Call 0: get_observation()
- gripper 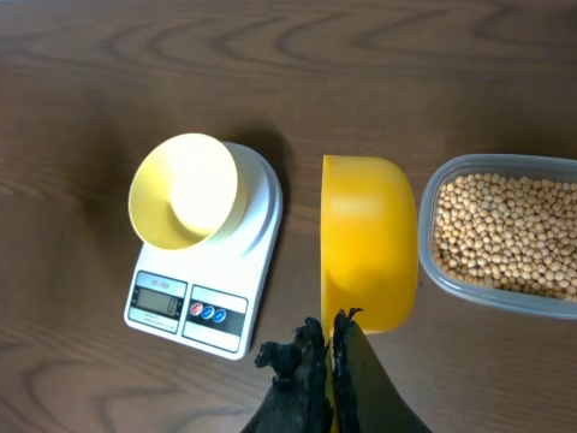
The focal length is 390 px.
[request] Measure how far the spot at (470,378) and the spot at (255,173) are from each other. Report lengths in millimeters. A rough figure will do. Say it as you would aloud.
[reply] two hundred eighty millimetres
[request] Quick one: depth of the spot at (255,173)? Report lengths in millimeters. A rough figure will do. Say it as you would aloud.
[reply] four hundred eleven millimetres
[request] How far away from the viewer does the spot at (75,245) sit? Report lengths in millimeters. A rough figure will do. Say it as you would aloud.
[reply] five hundred fifteen millimetres
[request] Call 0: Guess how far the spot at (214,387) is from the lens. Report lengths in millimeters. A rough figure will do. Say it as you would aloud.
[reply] four hundred three millimetres
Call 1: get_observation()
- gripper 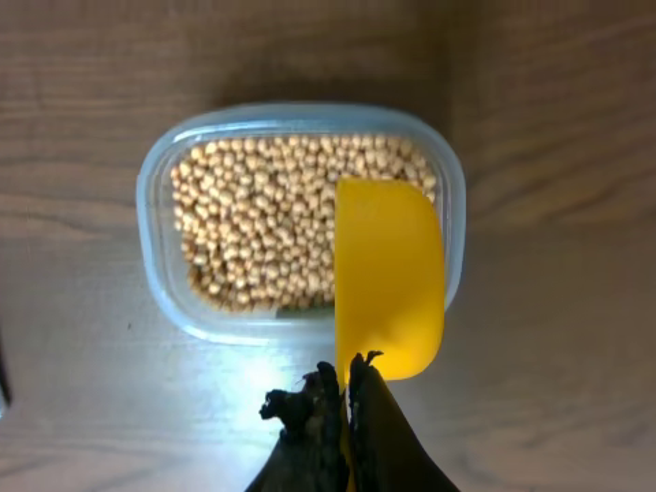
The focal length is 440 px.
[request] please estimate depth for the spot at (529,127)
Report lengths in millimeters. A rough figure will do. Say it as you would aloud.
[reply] two hundred seventy-two millimetres
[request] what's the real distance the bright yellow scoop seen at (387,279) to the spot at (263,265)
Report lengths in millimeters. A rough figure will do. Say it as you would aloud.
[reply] one hundred forty-one millimetres
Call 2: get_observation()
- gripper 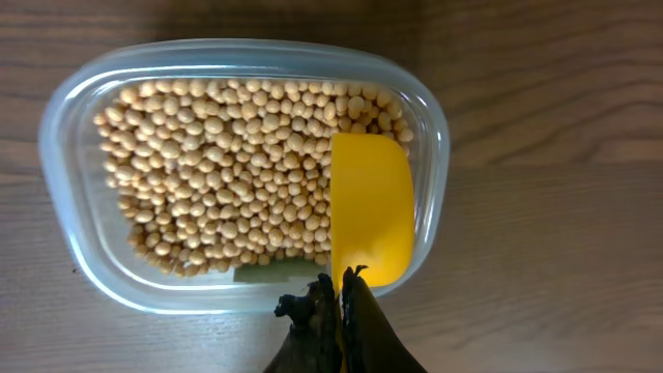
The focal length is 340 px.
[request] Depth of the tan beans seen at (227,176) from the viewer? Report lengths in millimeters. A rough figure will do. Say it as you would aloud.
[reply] one hundred fifty-five millimetres
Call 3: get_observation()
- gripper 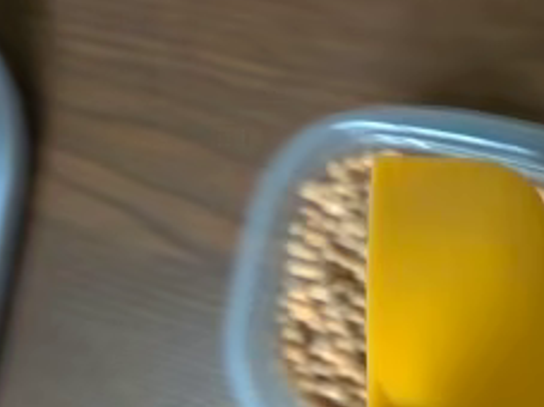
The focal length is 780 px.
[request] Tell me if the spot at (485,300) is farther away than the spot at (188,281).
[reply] no
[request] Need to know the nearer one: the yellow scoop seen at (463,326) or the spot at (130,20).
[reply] the yellow scoop seen at (463,326)
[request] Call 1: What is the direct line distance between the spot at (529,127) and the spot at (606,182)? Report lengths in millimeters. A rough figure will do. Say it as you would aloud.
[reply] sixty-three millimetres
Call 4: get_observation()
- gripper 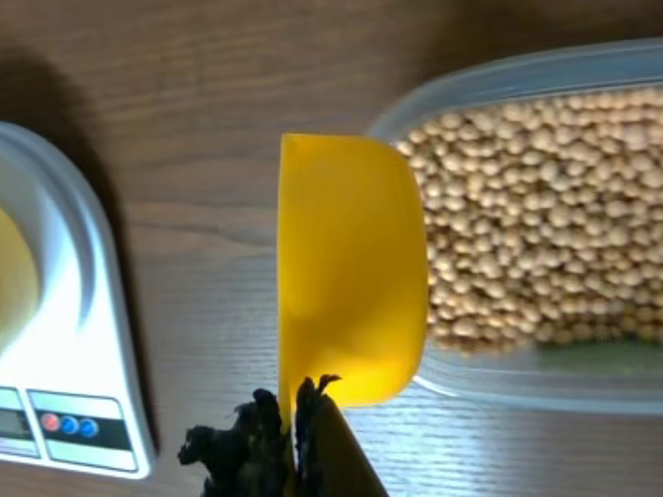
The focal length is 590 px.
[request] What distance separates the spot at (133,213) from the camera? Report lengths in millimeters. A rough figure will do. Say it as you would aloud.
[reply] three hundred fifteen millimetres
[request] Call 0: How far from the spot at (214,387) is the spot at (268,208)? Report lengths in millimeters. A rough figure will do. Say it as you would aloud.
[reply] one hundred ninety-one millimetres
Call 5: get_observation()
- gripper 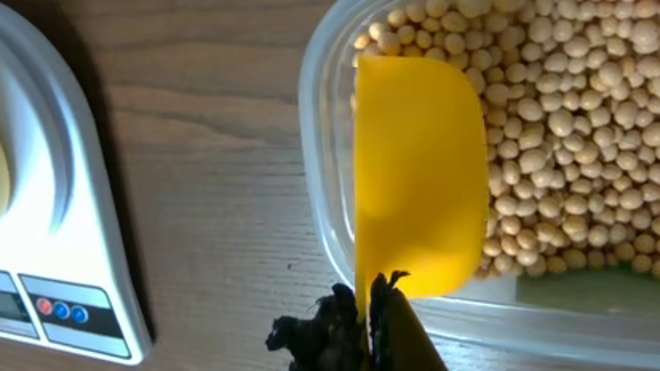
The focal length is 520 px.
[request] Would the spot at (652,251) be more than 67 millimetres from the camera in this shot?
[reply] yes
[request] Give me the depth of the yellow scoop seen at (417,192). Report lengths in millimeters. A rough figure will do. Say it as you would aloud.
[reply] one hundred ten millimetres
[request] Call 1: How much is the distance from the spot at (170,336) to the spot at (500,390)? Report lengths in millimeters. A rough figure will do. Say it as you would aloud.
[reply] two hundred forty-three millimetres
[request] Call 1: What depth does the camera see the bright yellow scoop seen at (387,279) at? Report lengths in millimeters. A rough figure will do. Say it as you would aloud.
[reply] one hundred twelve millimetres
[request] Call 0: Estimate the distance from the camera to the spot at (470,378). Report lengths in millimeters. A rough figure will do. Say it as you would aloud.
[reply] three hundred twenty-eight millimetres
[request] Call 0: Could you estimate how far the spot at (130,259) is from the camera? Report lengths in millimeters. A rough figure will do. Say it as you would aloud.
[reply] four hundred eighty-one millimetres
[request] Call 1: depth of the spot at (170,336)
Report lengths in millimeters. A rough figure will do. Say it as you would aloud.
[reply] three hundred fifteen millimetres
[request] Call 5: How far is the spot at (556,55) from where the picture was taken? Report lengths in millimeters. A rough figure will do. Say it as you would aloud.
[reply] one hundred forty-nine millimetres
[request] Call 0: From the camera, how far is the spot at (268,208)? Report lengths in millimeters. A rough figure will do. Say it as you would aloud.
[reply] four hundred one millimetres
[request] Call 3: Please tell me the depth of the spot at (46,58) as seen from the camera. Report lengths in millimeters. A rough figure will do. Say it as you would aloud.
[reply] three hundred seventy-six millimetres
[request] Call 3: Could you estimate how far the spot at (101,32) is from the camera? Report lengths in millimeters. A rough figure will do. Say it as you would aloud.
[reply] three hundred sixty-four millimetres
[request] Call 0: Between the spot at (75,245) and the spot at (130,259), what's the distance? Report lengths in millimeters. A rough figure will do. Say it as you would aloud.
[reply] ninety millimetres
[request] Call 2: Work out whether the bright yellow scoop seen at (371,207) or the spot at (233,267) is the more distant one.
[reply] the spot at (233,267)
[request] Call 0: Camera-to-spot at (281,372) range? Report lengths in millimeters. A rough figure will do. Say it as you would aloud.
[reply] seventy-four millimetres
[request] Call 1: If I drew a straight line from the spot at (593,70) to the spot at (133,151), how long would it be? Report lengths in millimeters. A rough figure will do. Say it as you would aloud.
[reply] two hundred eighty-six millimetres
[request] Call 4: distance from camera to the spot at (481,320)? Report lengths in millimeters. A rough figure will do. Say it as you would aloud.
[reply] two hundred thirty-one millimetres
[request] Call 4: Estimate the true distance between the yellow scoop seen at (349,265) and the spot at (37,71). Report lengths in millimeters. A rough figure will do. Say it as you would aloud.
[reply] two hundred seventy-three millimetres
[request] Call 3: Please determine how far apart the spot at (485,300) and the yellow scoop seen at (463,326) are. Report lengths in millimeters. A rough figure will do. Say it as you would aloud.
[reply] five millimetres
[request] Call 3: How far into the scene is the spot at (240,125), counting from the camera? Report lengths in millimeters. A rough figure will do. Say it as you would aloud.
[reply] three hundred thirty-five millimetres
